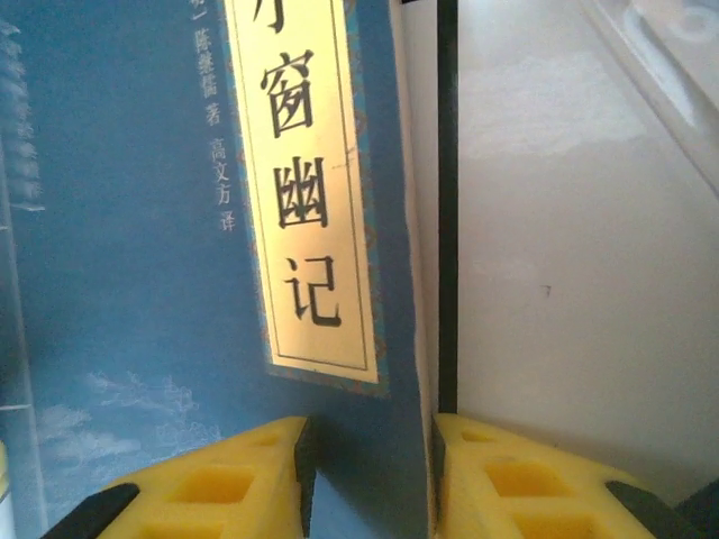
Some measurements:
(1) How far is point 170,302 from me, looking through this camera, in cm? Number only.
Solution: 11.7
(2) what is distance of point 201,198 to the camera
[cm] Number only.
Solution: 10.7
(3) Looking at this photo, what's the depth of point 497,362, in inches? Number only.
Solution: 3.3
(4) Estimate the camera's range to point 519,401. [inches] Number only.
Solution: 3.3
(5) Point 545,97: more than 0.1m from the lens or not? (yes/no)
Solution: No.
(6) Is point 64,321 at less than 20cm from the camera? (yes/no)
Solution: Yes.
